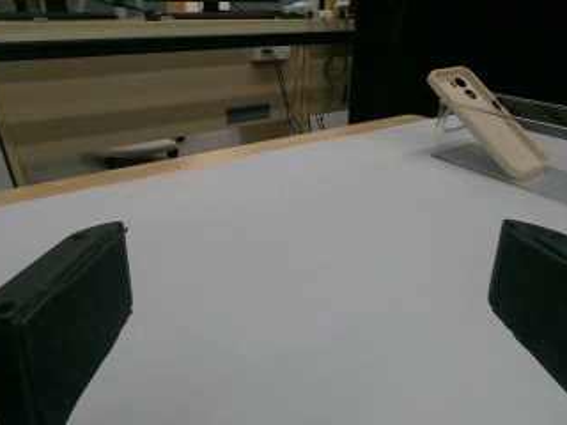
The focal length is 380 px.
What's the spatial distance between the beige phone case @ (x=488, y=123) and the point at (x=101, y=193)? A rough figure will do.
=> 44 cm.
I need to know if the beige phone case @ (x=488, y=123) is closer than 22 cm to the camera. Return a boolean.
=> False
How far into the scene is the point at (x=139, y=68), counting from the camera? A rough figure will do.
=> 132 cm.
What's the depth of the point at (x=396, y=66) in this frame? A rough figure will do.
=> 144 cm.
